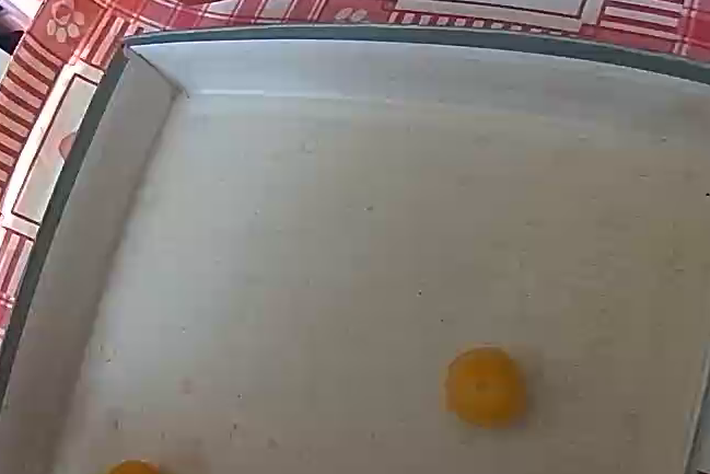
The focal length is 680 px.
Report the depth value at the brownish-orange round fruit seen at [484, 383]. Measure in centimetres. Maybe 15.8 cm.
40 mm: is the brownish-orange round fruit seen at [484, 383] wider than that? no
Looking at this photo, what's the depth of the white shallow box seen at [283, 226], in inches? Roughly 8.2 in from the viewpoint.
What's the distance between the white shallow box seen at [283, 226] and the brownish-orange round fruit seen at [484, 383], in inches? 3.5 in
